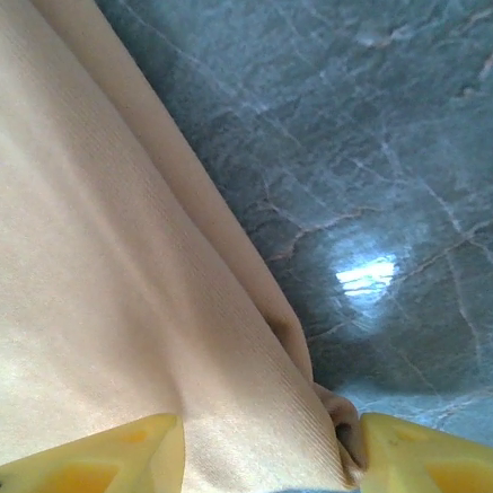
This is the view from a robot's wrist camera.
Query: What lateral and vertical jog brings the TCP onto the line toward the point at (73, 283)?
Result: 4.3 cm to the left / 2.8 cm up
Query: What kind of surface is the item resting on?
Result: A dark, veined, marble-like surface
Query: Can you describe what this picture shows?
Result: A piece of tan fabric with a folded edge lies on a shiny, dark grey-green veined surface, with two yellow gripper fingers at the bottom of the view.
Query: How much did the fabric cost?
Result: Can't tell from the photo
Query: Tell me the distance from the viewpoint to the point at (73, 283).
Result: 9.5 cm
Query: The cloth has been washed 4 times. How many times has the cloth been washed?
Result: The cloth has been washed 4 times.
